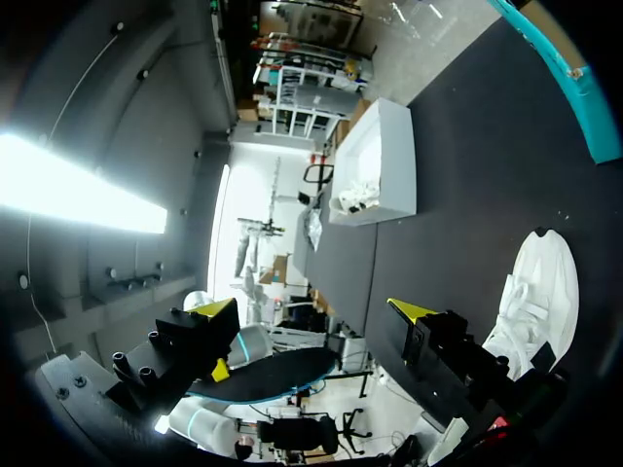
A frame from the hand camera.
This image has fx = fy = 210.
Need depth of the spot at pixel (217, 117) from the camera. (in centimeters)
I'd say 405.7 centimeters.
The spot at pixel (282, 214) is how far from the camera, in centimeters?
Roughly 468.9 centimeters.
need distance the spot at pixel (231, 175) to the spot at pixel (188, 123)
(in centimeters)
171.9 centimeters
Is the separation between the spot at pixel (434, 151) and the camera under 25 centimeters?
no
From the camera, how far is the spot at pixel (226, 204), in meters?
Its depth is about 4.580 meters.
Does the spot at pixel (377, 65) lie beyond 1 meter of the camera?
yes
